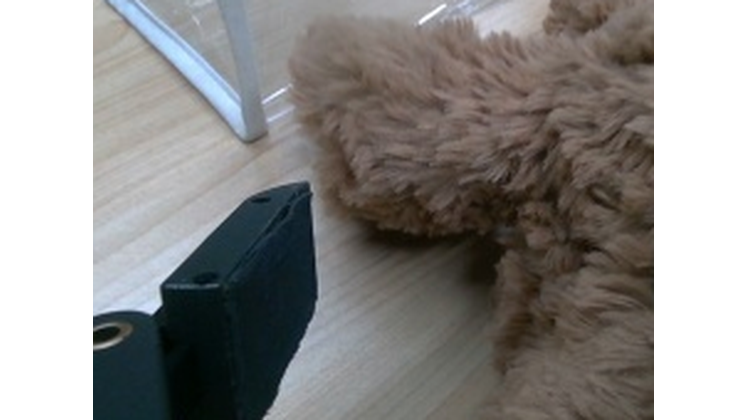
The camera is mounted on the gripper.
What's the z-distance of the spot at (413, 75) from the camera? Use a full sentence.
The camera is separated from the spot at (413, 75) by 13.9 centimeters.

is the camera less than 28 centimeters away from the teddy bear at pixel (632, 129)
yes

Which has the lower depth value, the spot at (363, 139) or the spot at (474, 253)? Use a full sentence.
Weighing the spot at (363, 139) against the spot at (474, 253) for camera distance, the nearer is the spot at (363, 139).

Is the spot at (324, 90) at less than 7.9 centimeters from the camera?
no

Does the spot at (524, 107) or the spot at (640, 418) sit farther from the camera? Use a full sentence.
Between the spot at (524, 107) and the spot at (640, 418), the greater distance from the camera belongs to the spot at (524, 107).

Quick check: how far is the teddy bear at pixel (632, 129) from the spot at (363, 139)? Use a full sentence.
The teddy bear at pixel (632, 129) and the spot at (363, 139) sit about 6.7 centimeters from each other.

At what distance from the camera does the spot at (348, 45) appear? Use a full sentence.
The distance from the camera to the spot at (348, 45) is 14.6 centimeters.

